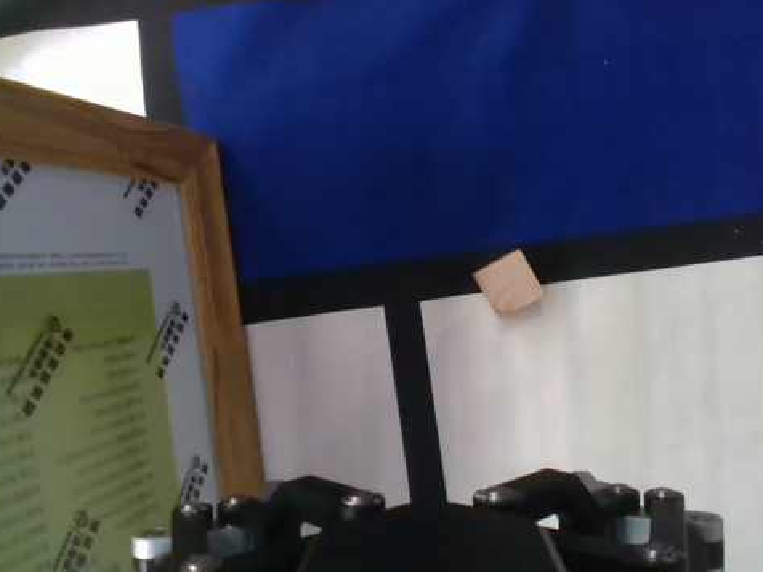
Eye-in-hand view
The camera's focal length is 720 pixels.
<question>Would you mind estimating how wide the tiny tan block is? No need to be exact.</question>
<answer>0.03 metres.</answer>
